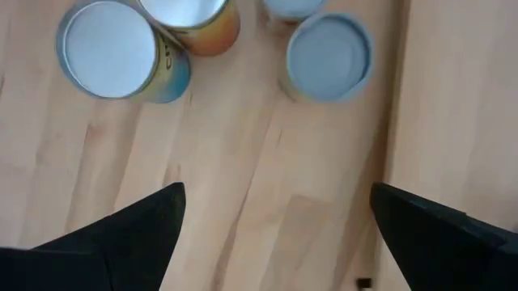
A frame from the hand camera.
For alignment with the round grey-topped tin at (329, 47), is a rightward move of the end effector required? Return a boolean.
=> True
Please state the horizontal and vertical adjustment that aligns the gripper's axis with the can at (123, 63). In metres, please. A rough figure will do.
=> Left 0.10 metres, up 0.05 metres
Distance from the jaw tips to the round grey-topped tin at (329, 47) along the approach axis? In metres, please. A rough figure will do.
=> 0.11 metres
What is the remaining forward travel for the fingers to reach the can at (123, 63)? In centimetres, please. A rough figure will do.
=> 9 centimetres
